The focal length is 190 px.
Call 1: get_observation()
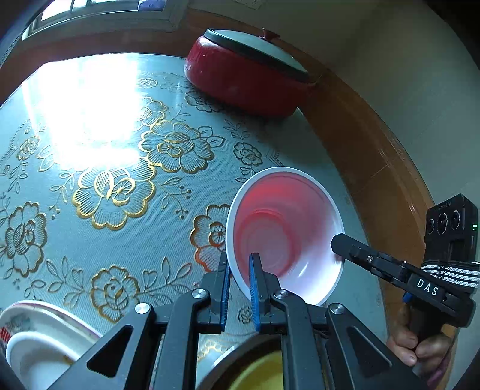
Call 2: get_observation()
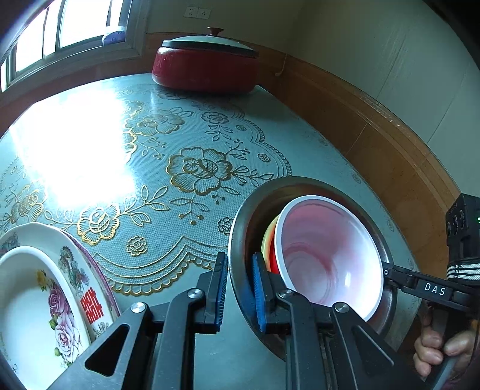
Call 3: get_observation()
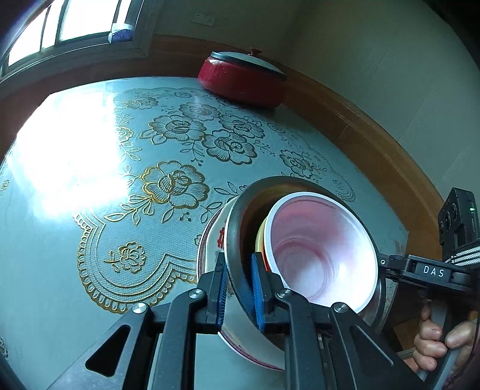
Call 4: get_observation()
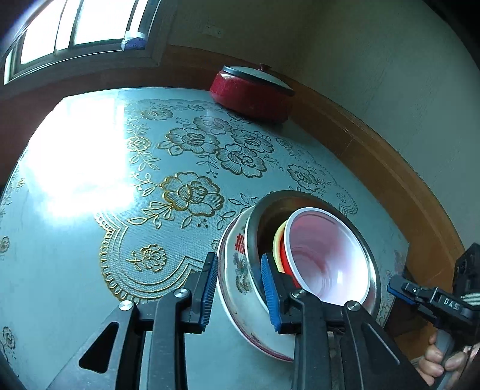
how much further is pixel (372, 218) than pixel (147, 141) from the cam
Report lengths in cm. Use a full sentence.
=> From the viewpoint, pixel (372, 218) is farther than pixel (147, 141) by approximately 10.7 centimeters.
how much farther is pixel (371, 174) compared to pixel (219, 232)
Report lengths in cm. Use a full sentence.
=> The distance from the camera to pixel (371, 174) exceeds that to pixel (219, 232) by 82.0 centimeters.
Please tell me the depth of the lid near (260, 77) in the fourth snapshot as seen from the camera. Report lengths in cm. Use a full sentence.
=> The depth of the lid near (260, 77) in the fourth snapshot is 49.2 centimeters.
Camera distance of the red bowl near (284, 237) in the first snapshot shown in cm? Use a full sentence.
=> Along the camera's viewing axis, the red bowl near (284, 237) in the first snapshot shown is 18.3 centimeters out.
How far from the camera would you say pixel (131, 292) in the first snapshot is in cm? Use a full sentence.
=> The depth of pixel (131, 292) in the first snapshot is 14.5 centimeters.
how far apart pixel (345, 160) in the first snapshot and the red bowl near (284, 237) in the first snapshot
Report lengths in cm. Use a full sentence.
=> The segment joining pixel (345, 160) in the first snapshot and the red bowl near (284, 237) in the first snapshot has a length of 114.7 centimeters.
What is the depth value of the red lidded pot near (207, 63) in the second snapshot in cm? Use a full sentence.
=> The red lidded pot near (207, 63) in the second snapshot has a depth from the camera of 35.2 centimeters.
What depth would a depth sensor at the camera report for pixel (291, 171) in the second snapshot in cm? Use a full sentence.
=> The depth of pixel (291, 171) in the second snapshot is 29.1 centimeters.
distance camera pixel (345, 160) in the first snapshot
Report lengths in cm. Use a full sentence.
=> The distance between the lens and pixel (345, 160) in the first snapshot is 105.3 centimeters.
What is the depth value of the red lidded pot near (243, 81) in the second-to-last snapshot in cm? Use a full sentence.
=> Seen from the camera, the red lidded pot near (243, 81) in the second-to-last snapshot lies at a depth of 47.7 centimeters.
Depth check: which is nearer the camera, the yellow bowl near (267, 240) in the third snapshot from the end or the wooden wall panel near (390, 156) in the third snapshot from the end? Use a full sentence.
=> Checking the yellow bowl near (267, 240) in the third snapshot from the end against the wooden wall panel near (390, 156) in the third snapshot from the end, the one with less depth is the yellow bowl.
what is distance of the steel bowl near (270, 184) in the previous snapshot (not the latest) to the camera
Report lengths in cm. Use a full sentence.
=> The camera sees the steel bowl near (270, 184) in the previous snapshot (not the latest) at a depth of 16.2 centimeters.
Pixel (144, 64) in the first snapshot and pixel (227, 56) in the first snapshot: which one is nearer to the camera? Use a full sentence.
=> Between pixel (144, 64) in the first snapshot and pixel (227, 56) in the first snapshot, the lens is nearest to pixel (227, 56) in the first snapshot.
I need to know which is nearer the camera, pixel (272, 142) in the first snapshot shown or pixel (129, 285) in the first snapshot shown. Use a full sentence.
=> Of the two, pixel (272, 142) in the first snapshot shown and pixel (129, 285) in the first snapshot shown, the one nearest the camera is pixel (129, 285) in the first snapshot shown.
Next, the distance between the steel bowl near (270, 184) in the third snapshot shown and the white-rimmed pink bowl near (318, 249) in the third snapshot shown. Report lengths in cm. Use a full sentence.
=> The direct distance between the steel bowl near (270, 184) in the third snapshot shown and the white-rimmed pink bowl near (318, 249) in the third snapshot shown works out to 8.2 centimeters.
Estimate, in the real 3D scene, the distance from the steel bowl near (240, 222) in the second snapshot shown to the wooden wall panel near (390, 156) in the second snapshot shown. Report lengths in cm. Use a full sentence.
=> The wooden wall panel near (390, 156) in the second snapshot shown lies at a distance from the steel bowl near (240, 222) in the second snapshot shown of about 106.5 centimeters.
